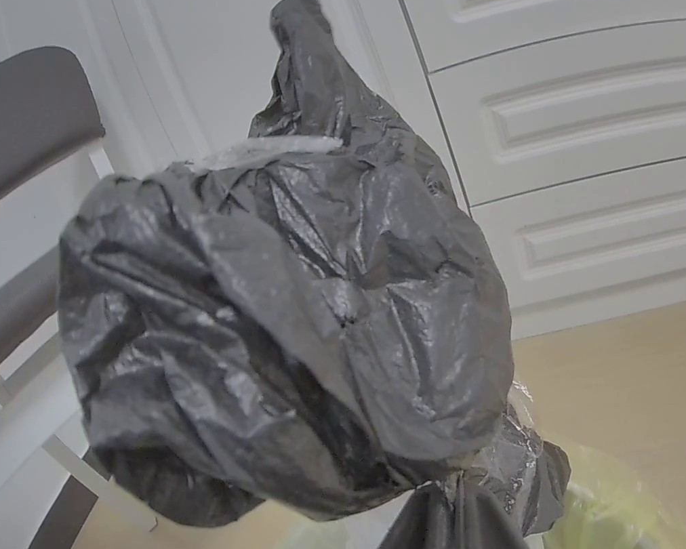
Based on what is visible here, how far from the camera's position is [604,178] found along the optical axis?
37.0cm

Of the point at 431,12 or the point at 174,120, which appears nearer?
the point at 431,12

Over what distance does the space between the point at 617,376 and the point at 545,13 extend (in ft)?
1.618

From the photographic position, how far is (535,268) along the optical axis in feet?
1.535

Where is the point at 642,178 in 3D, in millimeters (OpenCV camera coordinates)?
(385, -140, 348)

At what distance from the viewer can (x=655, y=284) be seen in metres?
0.409

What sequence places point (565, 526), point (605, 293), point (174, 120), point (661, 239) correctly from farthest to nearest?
point (174, 120) > point (605, 293) > point (661, 239) > point (565, 526)

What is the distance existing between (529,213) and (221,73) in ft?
1.567

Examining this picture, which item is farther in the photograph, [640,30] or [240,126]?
[240,126]

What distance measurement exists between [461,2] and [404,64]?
0.332ft

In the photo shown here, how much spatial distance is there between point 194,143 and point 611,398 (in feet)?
2.364

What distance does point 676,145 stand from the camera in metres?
0.309

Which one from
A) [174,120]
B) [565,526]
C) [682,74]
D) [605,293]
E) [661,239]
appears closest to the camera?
[565,526]

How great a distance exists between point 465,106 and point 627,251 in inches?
12.49

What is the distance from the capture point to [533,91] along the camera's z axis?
1.171 feet

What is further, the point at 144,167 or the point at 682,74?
the point at 144,167

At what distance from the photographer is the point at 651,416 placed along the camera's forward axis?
0.304 metres

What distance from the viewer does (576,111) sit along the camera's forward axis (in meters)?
0.347

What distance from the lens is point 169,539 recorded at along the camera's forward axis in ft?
1.754

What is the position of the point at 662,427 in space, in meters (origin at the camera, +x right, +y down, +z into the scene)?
(0.378, 0.186, 0.283)

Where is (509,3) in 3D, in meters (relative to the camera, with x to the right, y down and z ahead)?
(0.168, -0.321, 0.319)

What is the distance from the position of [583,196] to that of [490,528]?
470 millimetres

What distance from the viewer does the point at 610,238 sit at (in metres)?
0.402
